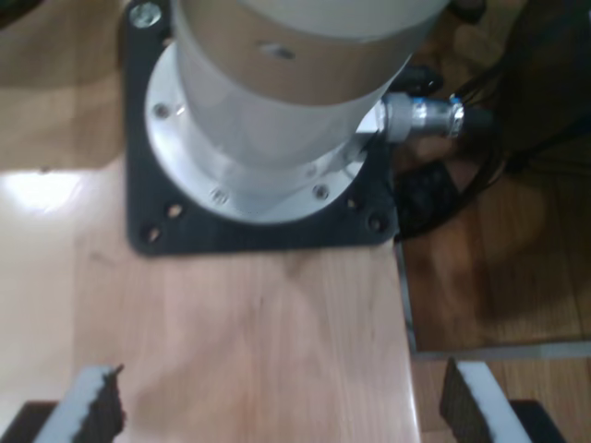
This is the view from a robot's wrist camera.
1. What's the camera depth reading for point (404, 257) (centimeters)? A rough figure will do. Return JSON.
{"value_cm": 117}
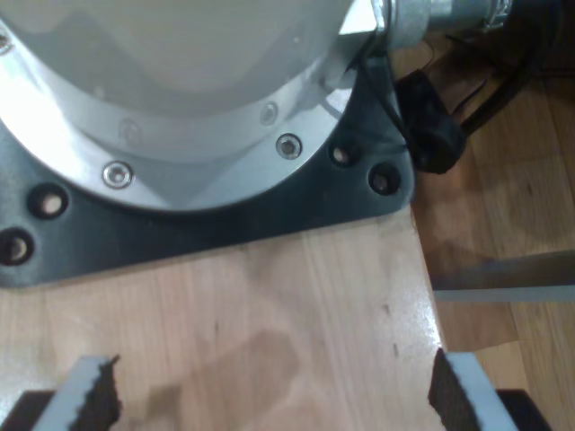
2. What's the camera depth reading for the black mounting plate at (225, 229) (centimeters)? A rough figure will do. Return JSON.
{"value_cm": 17}
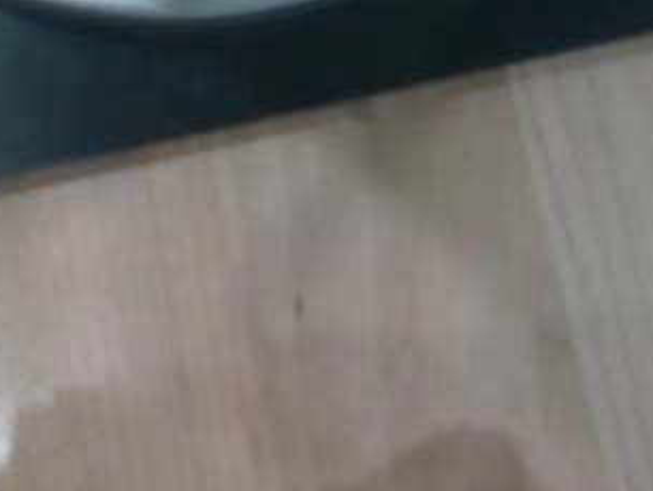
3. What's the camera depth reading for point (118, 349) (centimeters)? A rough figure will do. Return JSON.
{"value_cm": 17}
